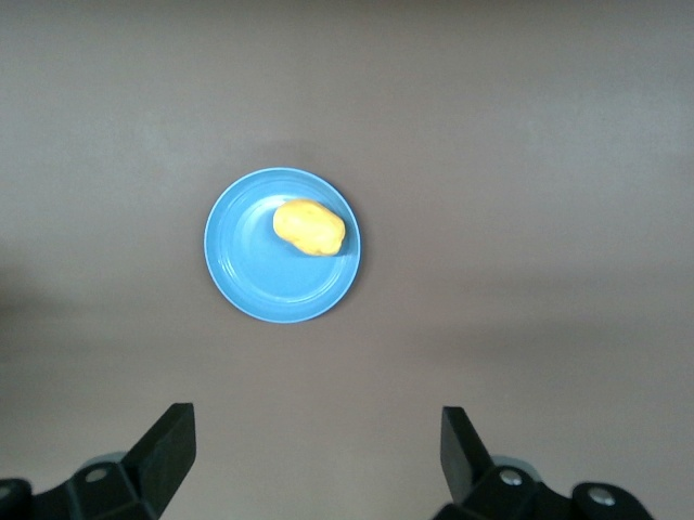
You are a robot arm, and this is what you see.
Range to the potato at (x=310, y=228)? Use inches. 19.8 inches.
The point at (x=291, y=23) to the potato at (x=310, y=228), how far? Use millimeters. 262 millimeters.
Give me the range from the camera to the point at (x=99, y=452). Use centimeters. 60.7 centimeters.
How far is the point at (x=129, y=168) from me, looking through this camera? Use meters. 0.552 meters.
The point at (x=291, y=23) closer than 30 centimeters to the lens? No.
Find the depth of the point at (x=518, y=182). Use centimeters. 54.3 centimeters.
